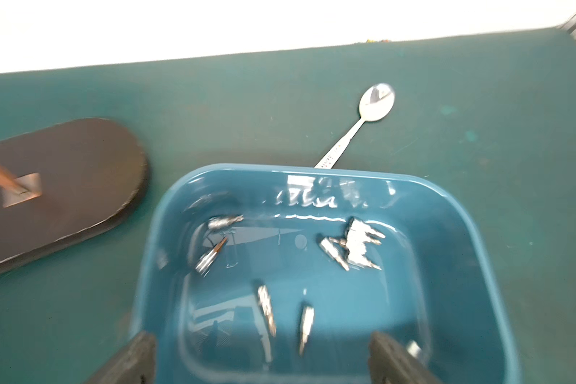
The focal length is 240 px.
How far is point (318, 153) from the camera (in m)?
0.278
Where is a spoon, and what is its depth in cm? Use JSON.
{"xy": [376, 104], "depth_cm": 29.5}
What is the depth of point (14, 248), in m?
0.204
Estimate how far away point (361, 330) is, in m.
0.211
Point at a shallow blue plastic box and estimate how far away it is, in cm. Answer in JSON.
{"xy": [236, 382], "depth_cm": 19.1}
